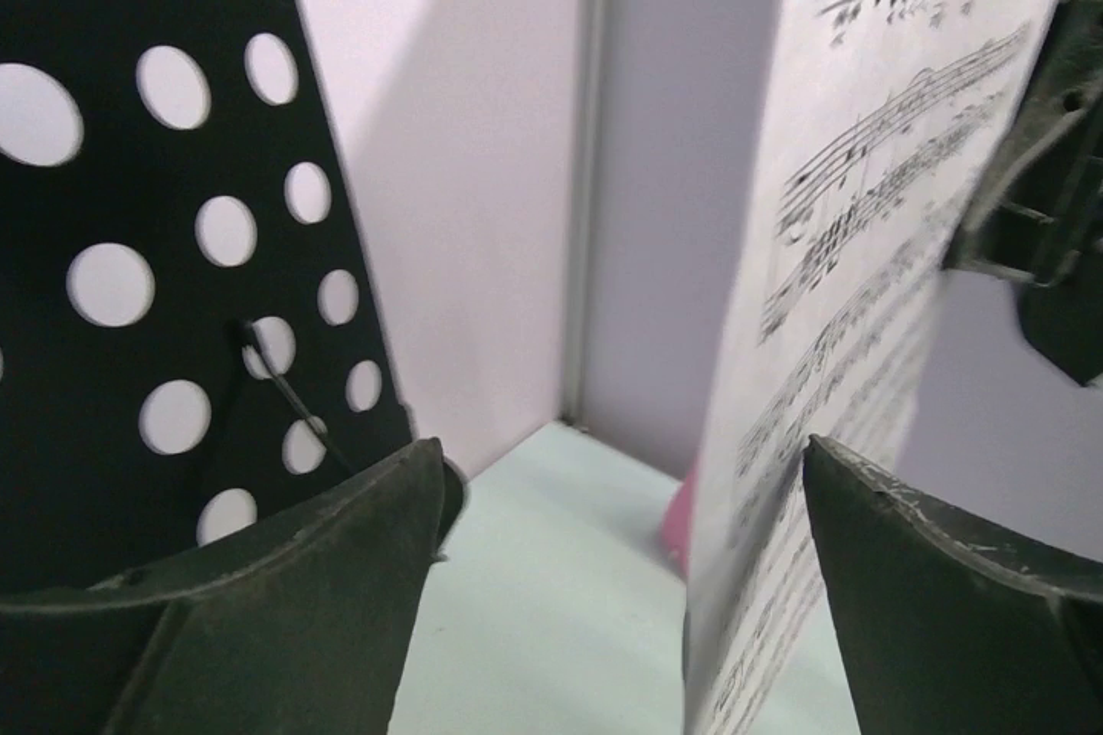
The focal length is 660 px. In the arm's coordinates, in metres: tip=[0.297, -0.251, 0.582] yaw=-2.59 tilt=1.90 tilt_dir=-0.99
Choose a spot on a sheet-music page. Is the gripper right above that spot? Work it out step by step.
Sheet-music page: pixel (898, 72)
Spot straight below the gripper: below the image
Offset right in the image ≈ 0.044 m
Offset up in the image ≈ 0.014 m
Image right, in the arm's axes = (cos(yaw), sin(yaw)) = (cos(-2.59), sin(-2.59)) = (-0.852, -0.524)
Image up, in the arm's axes = (-sin(yaw), cos(yaw)) = (0.524, -0.852)
Move = offset right × image right + offset up × image up = 0.044 × (-0.852, -0.524) + 0.014 × (0.524, -0.852) = (-0.030, -0.035) m
New position = tip + move = (0.297, -0.251) + (-0.030, -0.035) = (0.267, -0.286) m
Length of the move = √((-0.030)² + (-0.035)²) = 0.046 m
Lined up (within 0.02 m)? 0.046 ≥ 0.02, so no
